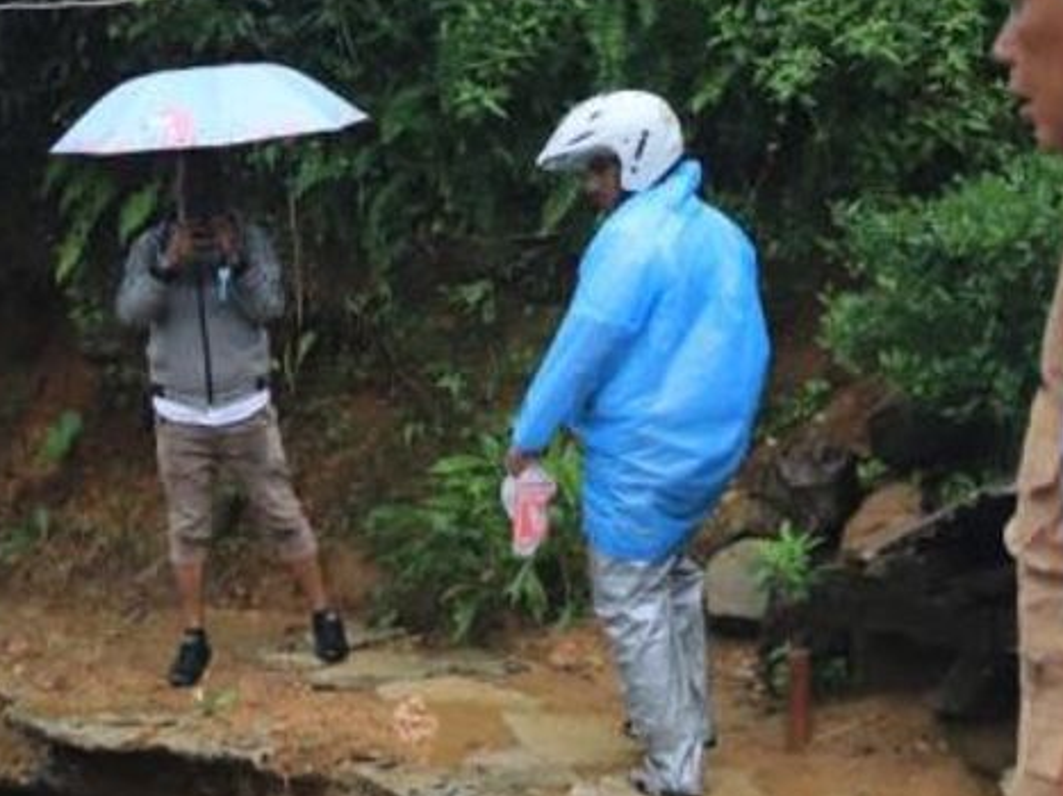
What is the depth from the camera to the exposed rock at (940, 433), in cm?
572.7
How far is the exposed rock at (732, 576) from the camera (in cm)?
623.4
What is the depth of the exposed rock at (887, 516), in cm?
574.6
